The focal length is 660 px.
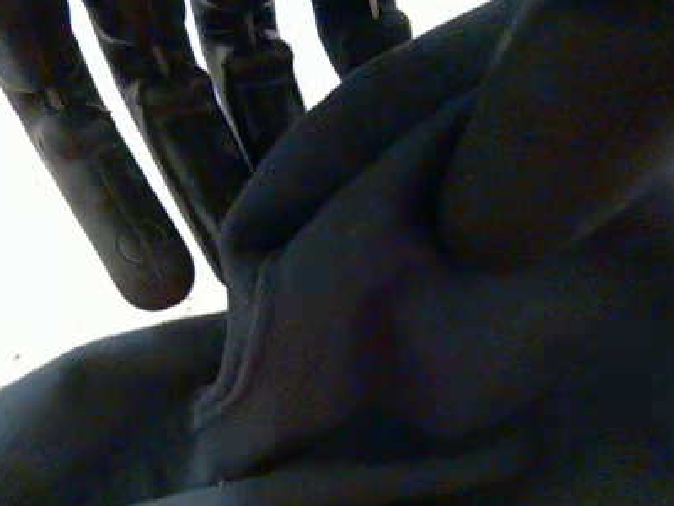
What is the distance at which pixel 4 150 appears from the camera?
0.417 m

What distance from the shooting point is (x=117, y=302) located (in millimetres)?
406

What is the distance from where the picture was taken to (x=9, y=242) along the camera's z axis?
402 millimetres

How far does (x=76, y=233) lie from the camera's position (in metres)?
0.412

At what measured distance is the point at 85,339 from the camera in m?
0.395

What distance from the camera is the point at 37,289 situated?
398 mm

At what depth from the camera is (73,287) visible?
0.403 meters
